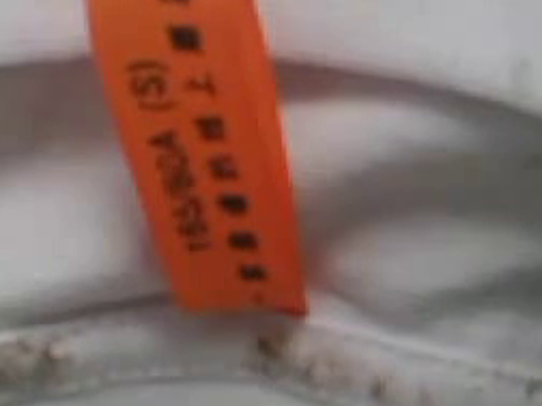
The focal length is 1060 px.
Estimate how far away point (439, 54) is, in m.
0.101
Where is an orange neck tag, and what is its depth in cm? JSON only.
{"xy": [179, 50], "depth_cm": 9.9}
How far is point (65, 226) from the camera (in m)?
0.117
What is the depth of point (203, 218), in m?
0.108
